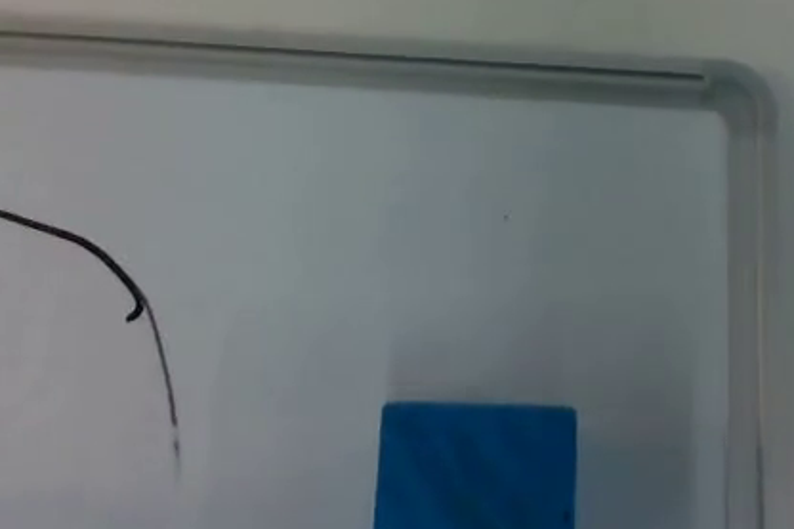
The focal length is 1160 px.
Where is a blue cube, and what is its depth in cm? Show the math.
Position in the image: (476, 480)
Edge pixels: (376, 506), (573, 510)
Size in the image = sqrt((573 - 376)^2 + (510 - 506)^2) = 197 px
Real size ≈ 4.7 cm
Distance = focal length * real size / size in the image = 1160 * 4.7 / 197 = 27.7 cm
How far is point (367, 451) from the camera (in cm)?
33.0
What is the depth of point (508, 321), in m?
0.34
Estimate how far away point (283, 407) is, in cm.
33.3
